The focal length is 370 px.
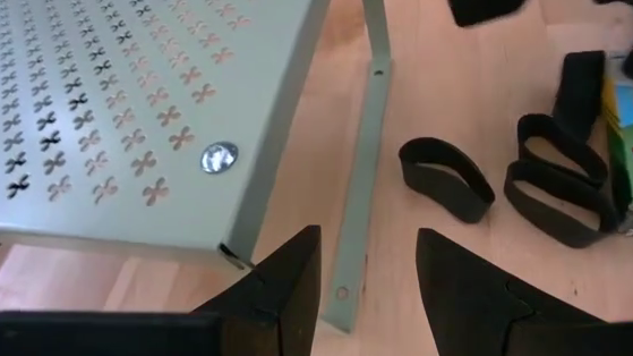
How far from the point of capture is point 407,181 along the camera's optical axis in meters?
0.240

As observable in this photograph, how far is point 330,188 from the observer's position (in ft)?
0.862

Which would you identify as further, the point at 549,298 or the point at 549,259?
the point at 549,259

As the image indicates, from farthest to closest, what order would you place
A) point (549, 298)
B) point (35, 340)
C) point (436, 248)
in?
point (436, 248) → point (549, 298) → point (35, 340)

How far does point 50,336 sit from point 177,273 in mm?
233

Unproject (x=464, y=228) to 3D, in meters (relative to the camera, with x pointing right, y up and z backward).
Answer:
(0.090, -0.031, -0.218)

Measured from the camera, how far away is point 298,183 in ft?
0.896

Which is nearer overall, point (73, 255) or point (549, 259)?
point (549, 259)

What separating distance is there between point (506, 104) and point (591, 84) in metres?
0.053

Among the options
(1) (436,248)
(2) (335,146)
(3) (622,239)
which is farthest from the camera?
(2) (335,146)

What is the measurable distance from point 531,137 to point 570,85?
0.151 feet

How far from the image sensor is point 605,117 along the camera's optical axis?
0.223 m

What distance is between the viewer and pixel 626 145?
189mm

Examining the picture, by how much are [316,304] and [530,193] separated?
181 mm

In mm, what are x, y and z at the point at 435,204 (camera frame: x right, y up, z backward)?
(77, -17, -233)

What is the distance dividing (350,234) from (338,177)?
4.8 cm

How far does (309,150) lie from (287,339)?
0.231 metres

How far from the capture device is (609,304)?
0.572ft

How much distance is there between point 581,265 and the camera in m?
0.188

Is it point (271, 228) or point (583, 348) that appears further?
point (271, 228)

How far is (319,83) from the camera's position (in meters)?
0.336

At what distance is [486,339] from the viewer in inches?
2.55

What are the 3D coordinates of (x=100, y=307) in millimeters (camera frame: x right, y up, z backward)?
(-147, -89, -255)
